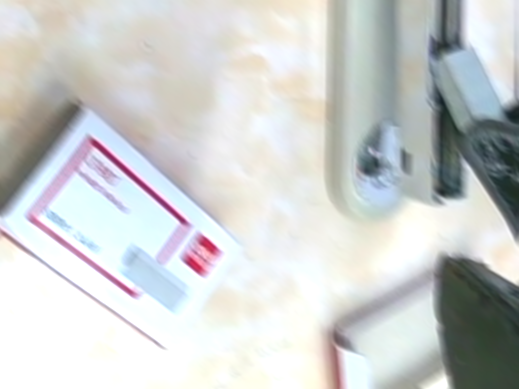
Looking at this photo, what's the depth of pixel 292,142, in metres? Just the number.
0.251
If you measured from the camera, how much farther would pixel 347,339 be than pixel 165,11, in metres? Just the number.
0.065
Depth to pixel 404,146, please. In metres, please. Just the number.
0.253
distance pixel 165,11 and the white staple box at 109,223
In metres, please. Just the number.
0.061
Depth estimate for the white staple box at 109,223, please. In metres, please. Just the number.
0.204
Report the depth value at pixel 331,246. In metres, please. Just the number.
0.272
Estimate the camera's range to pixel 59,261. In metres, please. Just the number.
0.199
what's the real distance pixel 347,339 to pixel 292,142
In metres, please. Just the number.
0.077
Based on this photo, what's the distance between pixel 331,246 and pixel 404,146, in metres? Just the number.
0.044
